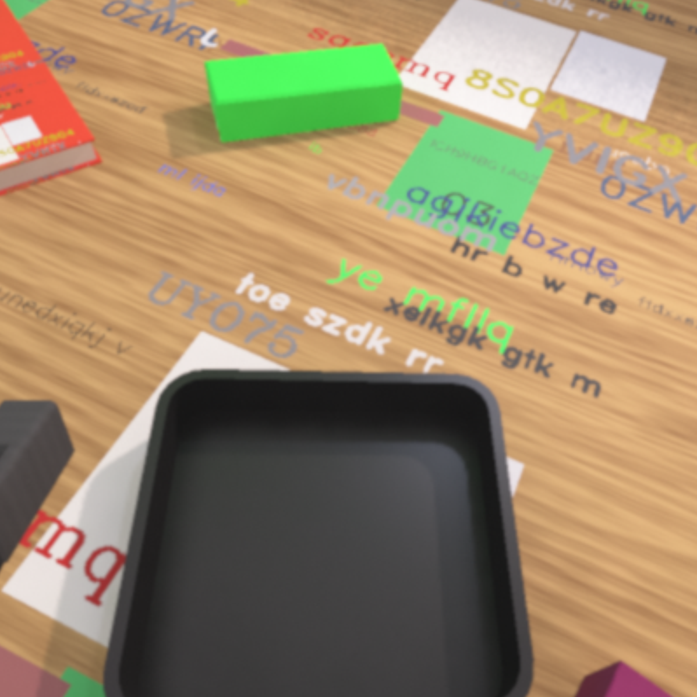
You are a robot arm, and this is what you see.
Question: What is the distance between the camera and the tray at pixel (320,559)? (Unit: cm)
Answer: Roughly 19.0 centimeters from the viewpoint.

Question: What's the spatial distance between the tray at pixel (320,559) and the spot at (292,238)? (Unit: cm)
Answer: It's about 12.6 centimeters.

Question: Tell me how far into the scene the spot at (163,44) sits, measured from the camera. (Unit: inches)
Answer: Somewhere near 12.9 inches.

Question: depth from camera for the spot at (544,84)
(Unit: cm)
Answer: Maybe 32.5 centimeters.

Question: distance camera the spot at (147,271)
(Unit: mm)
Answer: 249 millimeters or so.

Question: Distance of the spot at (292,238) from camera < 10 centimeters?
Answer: No.

